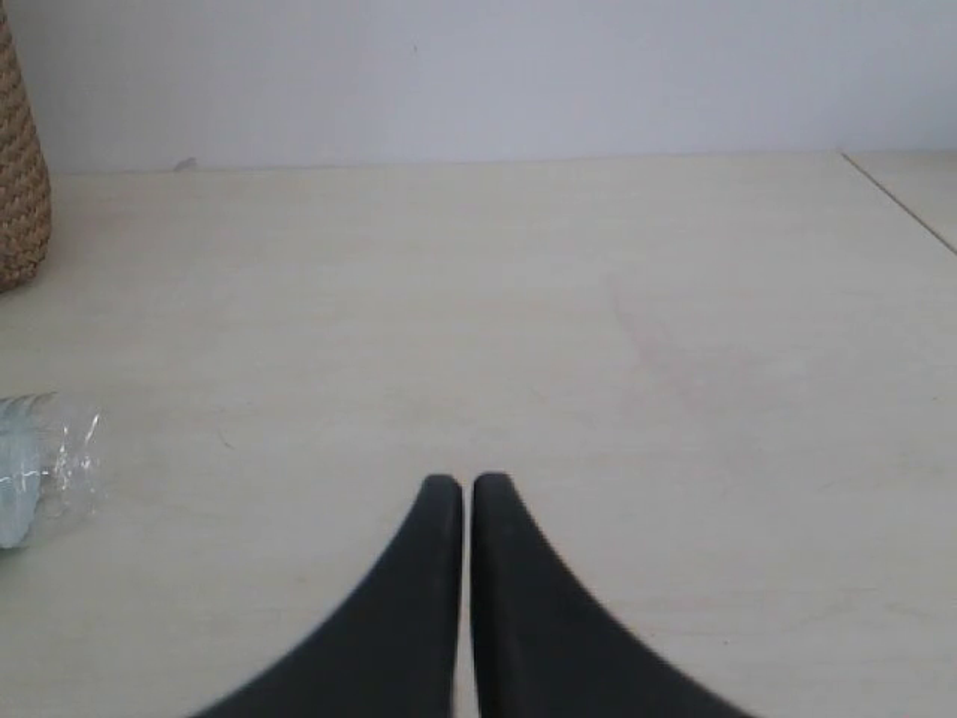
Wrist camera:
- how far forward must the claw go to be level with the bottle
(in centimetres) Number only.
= 24.3
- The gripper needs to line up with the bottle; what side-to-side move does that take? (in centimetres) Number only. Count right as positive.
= -21.7
